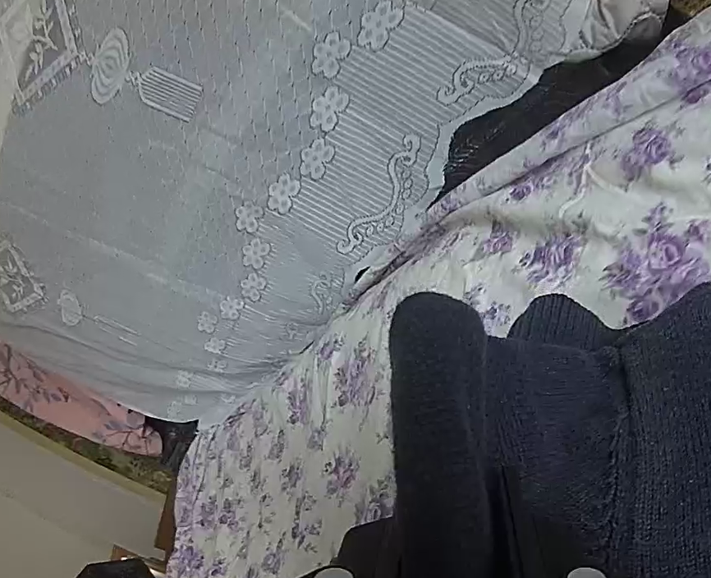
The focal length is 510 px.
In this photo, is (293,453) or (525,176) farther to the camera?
(293,453)

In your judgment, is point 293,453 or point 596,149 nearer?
point 596,149

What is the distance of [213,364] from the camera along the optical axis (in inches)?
33.59

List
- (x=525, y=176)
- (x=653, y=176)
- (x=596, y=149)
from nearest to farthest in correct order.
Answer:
(x=653, y=176) < (x=596, y=149) < (x=525, y=176)

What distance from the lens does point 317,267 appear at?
0.671 meters

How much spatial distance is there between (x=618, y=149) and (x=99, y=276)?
739 millimetres

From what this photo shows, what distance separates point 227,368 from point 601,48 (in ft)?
2.404

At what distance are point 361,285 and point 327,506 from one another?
0.290 meters

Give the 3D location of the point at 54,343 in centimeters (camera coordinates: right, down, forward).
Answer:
(-61.4, 8.4, 88.5)

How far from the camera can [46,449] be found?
1444 millimetres

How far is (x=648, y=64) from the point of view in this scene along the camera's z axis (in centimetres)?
28.5

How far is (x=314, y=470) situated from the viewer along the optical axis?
19.15 inches

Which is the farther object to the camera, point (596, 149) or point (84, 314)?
point (84, 314)

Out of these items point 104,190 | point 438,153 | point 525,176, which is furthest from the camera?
point 104,190

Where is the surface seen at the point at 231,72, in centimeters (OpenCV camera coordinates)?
(-14.4, -23.8, 51.2)

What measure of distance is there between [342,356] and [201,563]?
1.637 feet

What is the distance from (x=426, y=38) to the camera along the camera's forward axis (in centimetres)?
45.4

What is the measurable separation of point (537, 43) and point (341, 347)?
1.229ft

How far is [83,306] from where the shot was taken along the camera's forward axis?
79.6cm

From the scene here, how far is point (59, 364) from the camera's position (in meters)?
0.952

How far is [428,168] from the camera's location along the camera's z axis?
55.2cm

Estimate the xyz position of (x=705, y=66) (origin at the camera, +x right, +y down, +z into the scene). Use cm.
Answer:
(20.5, -14.9, 23.7)

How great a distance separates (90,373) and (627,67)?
41.72 inches
